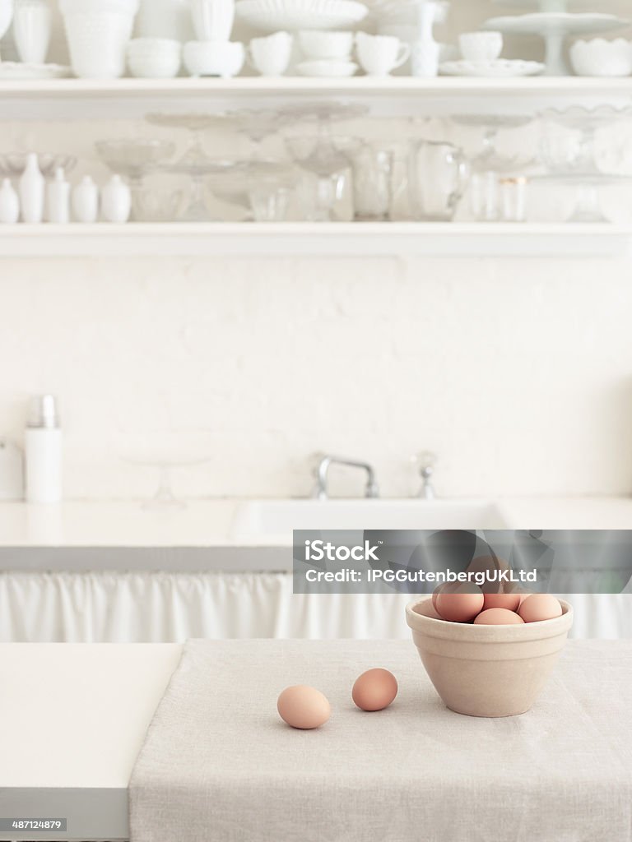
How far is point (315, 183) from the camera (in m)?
2.746
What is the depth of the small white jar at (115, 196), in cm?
277.9
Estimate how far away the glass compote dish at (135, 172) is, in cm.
276.6
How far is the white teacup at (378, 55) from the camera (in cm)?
268.2
